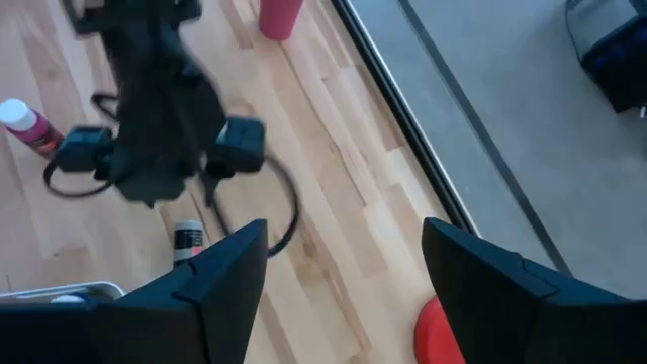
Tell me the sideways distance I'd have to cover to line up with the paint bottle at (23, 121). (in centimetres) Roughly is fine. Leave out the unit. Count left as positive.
32
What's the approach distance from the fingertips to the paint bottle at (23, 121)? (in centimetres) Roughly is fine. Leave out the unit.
24
